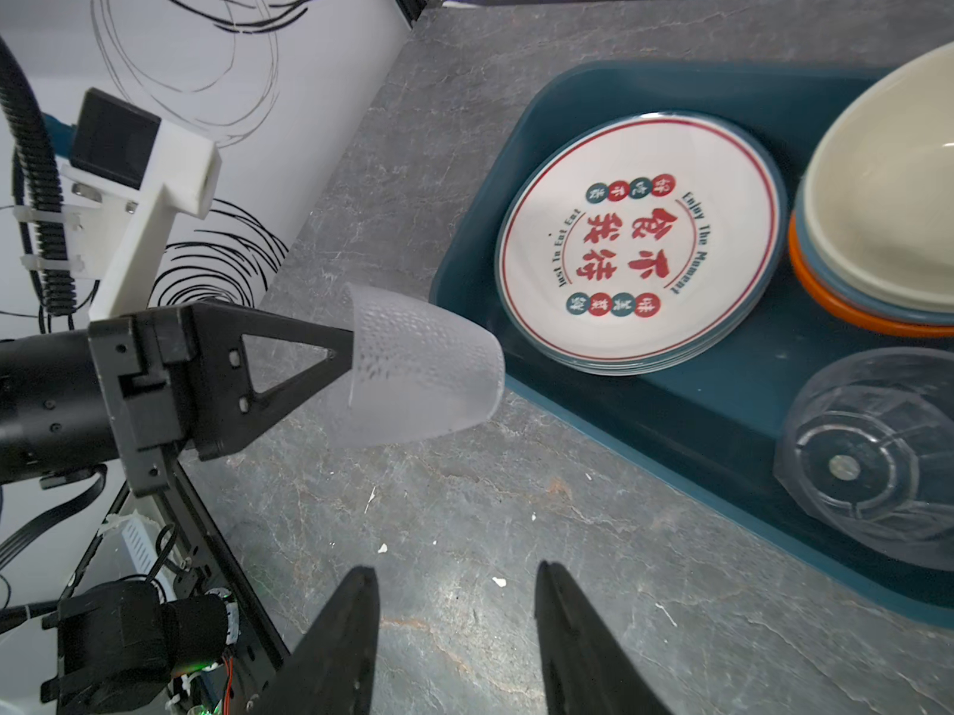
Which way is the frosted tumbler at <910, 435> from the gripper, left or right?
Answer:
right
In gripper-forward terms, how far away is the frosted tumbler at <910, 435> from the tips?
Answer:
about 11.8 cm
Quick sanity check: is the dark teal plastic bin at <691, 420> closer than 10 cm to the end effector tips? Return a boolean.
Answer:
false
